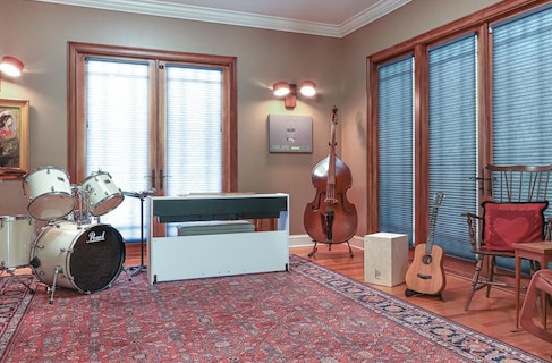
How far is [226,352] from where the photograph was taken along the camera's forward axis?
2.57 metres

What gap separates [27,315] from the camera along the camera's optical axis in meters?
3.32

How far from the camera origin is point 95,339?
2808mm

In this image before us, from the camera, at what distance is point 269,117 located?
19.6ft

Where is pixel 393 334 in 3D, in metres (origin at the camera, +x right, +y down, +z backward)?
(0.69, 0.89, -2.81)

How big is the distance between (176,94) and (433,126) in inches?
115

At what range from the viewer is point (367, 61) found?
5.76 m

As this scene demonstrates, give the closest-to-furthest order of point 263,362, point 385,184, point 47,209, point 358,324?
point 263,362
point 358,324
point 47,209
point 385,184

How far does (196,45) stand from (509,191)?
376 cm

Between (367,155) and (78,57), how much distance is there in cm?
338

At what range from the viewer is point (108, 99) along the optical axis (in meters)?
5.49

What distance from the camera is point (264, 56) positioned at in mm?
5991

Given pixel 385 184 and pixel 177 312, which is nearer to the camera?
pixel 177 312

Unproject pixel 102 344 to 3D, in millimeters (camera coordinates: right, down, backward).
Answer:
(-941, 886, -2727)

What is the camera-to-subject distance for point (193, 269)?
4321mm

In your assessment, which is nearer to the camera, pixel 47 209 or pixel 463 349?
pixel 463 349

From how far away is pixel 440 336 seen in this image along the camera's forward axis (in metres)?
2.74

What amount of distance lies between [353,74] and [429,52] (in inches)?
55.0

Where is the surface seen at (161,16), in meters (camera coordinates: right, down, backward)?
(-1.28, -1.85, -5.58)

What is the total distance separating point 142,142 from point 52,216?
1.70 metres

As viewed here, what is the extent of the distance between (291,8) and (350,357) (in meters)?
4.28

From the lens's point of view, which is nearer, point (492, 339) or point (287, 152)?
point (492, 339)

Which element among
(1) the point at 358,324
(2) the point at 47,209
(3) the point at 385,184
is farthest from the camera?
(3) the point at 385,184
